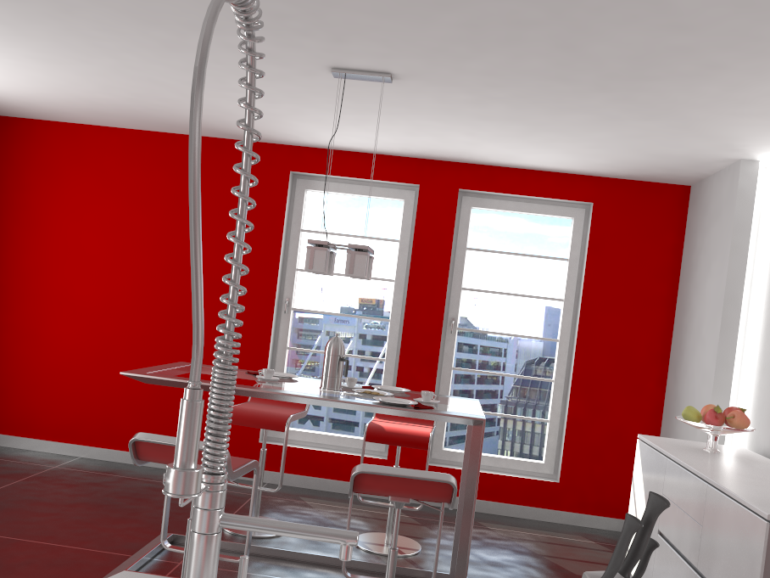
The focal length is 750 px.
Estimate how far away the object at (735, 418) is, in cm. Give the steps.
Edges: (725, 419), (749, 419)
True size ≈ 13.2 cm
Apparent size = 749 - 725 = 24 px
Depth = focal length × true size / apparent size = 750 × 13.2 / 24 = 412.5 cm
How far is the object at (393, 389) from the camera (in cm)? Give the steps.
Edges: (373, 388), (410, 391)
True size ≈ 19.9 cm
Apparent size = √((410 - 373)² + (391 - 388)²) = 37 px
Depth = focal length × true size / apparent size = 750 × 19.9 / 37 = 403.4 cm
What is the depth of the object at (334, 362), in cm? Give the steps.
Edges: (337, 333), (331, 391)
True size ≈ 29.7 cm
Apparent size = √((337 - 331)² + (391 - 333)²) = 58 px
Depth = focal length × true size / apparent size = 750 × 29.7 / 58 = 384.1 cm
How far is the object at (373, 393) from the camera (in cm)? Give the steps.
Edges: (353, 392), (393, 395)
True size ≈ 20.2 cm
Apparent size = √((393 - 353)² + (395 - 392)²) = 40 px
Depth = focal length × true size / apparent size = 750 × 20.2 / 40 = 378.8 cm
